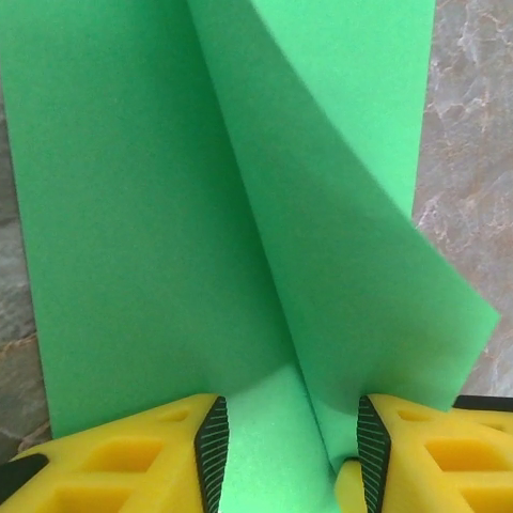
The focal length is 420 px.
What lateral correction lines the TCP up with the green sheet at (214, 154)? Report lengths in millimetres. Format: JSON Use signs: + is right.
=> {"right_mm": -16}
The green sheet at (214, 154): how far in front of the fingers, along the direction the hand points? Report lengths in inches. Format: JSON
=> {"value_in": 0.6}
